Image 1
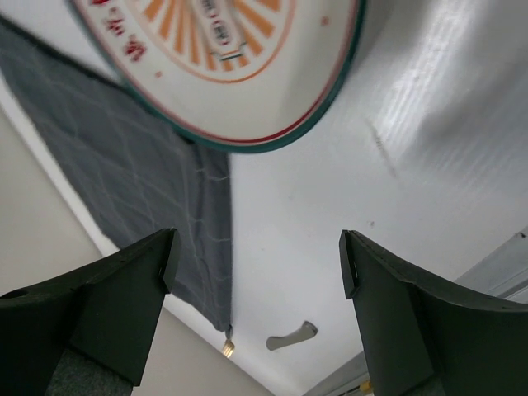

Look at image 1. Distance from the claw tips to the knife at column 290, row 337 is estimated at 0.345 m.
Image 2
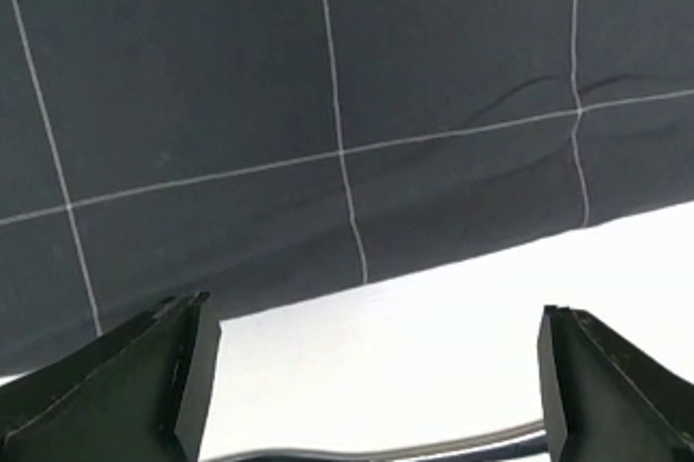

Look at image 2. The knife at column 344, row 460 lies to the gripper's left.
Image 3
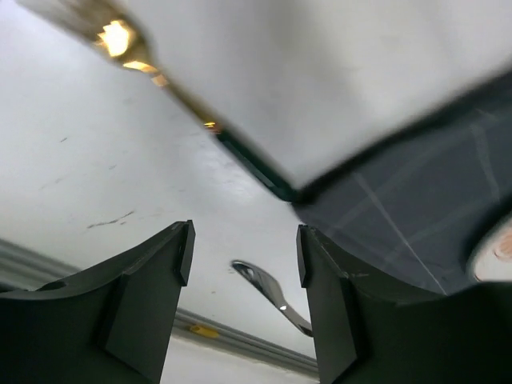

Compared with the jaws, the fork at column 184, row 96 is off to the left.
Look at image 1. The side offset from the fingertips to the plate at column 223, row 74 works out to 0.023 m to the left.
